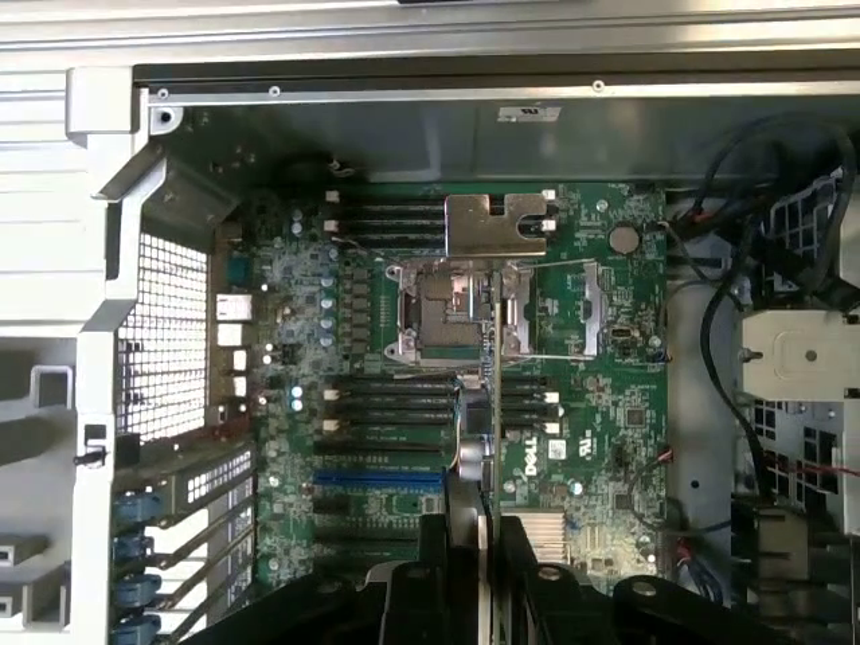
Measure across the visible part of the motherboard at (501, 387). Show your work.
Physical size: about 28.9 cm
Edge pixels: (247, 387), (665, 387)
Size in pixels = 665 - 247 = 418 px
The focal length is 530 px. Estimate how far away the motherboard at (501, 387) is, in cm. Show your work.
Depth = focal length * physical size / size in pixels = 530 * 28.9 / 418 = 36.6 cm
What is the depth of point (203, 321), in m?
0.336
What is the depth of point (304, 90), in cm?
22.7
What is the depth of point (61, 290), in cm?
41.1
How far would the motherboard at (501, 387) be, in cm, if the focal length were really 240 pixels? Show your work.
Depth = focal length * physical size / size in pixels = 240 * 28.9 / 418 = 16.6 cm
